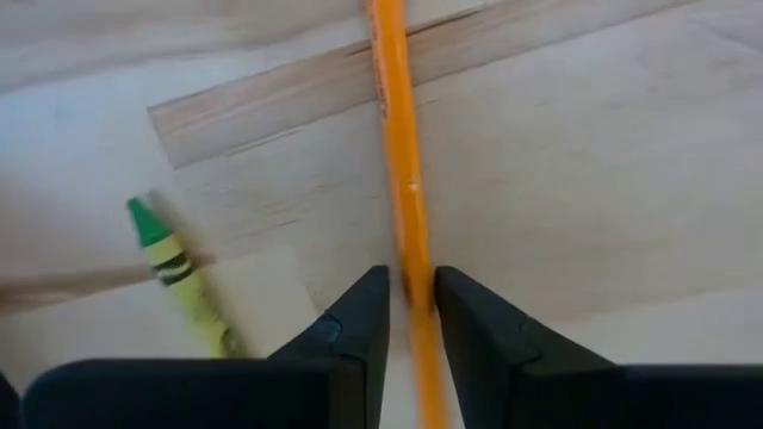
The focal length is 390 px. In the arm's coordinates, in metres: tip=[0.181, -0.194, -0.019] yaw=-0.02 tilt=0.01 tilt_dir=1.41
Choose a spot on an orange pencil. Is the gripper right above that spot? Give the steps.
Orange pencil: at (399, 179)
Spot straight below the gripper: (420, 284)
Gap right in the picture ≈ -0.007 m
Gap up in the picture ≈ 0.034 m
Picture right, in the arm's axes = (cos(yaw), sin(yaw)) = (cos(-0.02), sin(-0.02)) = (1.000, -0.020)
Picture up, in the arm's axes = (-sin(yaw), cos(yaw)) = (0.020, 1.000)
Move = gap right × picture right + gap up × picture up = -0.007 × (1.000, -0.020) + 0.034 × (0.020, 1.000) = (-0.006, 0.034) m
Goal = tip + move = (0.181, -0.194) + (-0.006, 0.034) = (0.175, -0.160) m
Distance to move = √((-0.006)² + 0.034²) = 0.035 m
Lined up (within 0.02 m)? 0.035 ≥ 0.02, so no
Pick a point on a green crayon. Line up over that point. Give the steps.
Green crayon: at (179, 274)
Spot straight below the gripper: (420, 284)
Gap right in the picture ≈ -0.059 m
Gap up in the picture ≈ 0.011 m
Picture right, in the arm's axes = (cos(yaw), sin(yaw)) = (cos(-0.02), sin(-0.02)) = (1.000, -0.020)
Picture up, in the arm's axes = (-sin(yaw), cos(yaw)) = (0.020, 1.000)
Move = gap right × picture right + gap up × picture up = -0.059 × (1.000, -0.020) + 0.011 × (0.020, 1.000) = (-0.059, 0.012) m
Goal = tip + move = (0.181, -0.194) + (-0.059, 0.012) = (0.122, -0.182) m
Distance to move = √((-0.059)² + 0.012²) = 0.060 m
Lined up already (within 0.02 m)? 0.060 ≥ 0.02, so no
